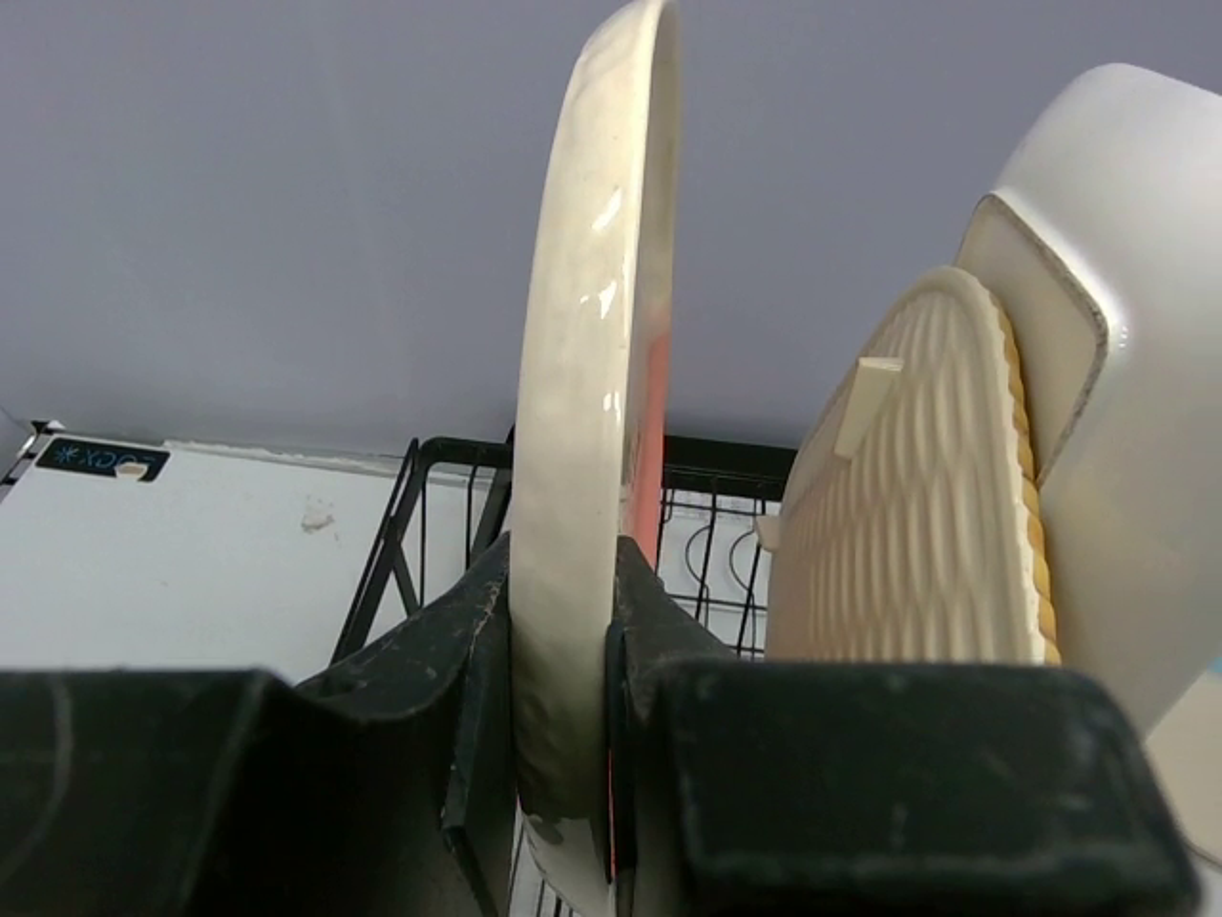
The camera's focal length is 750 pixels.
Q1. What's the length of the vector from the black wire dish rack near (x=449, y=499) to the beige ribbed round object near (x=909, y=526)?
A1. 49.8 centimetres

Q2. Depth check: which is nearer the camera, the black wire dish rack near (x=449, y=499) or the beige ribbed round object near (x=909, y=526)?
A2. The beige ribbed round object

